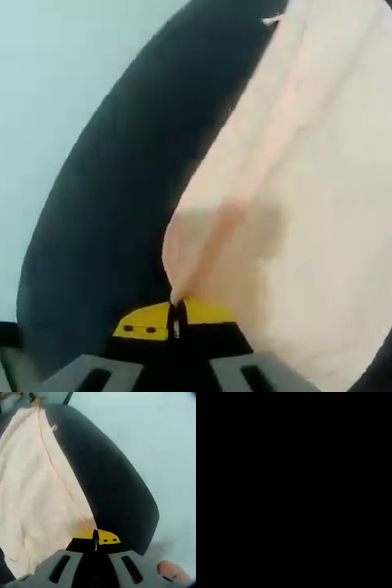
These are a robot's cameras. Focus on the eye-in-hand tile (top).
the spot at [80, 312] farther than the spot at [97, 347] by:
3.1 centimetres
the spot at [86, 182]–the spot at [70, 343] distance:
23.7 centimetres
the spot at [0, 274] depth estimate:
29.8 centimetres
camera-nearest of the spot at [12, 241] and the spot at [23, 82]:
the spot at [23, 82]
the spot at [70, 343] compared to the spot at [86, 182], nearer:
the spot at [70, 343]
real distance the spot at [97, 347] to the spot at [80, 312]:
5.2 centimetres
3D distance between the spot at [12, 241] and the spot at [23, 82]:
32.2 centimetres
